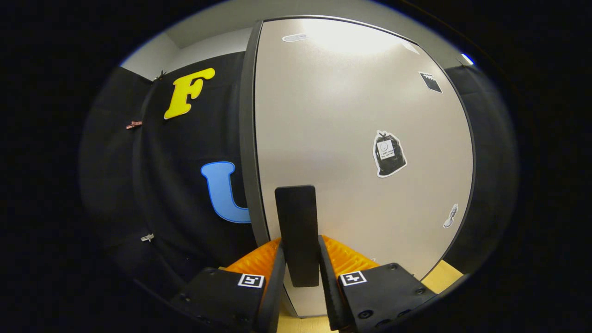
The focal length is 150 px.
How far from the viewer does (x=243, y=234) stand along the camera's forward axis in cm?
54.2

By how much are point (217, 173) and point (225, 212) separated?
17.5 cm

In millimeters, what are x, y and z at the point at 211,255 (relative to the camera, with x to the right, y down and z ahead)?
(-419, 452, 517)

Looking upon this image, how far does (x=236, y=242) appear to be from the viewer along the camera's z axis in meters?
0.538

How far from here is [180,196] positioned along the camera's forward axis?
485 millimetres

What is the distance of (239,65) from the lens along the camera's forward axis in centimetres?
49.9

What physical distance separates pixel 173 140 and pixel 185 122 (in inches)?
4.05

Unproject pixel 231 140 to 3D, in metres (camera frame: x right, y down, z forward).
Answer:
(-0.263, -0.139, 0.526)

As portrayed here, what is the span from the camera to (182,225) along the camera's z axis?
18.97 inches

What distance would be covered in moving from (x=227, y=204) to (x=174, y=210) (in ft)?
0.931

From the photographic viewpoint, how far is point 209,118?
50.1 centimetres

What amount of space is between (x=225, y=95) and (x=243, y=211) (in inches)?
21.73

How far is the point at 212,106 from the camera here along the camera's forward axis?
1.636ft

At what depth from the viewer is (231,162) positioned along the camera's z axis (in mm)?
527
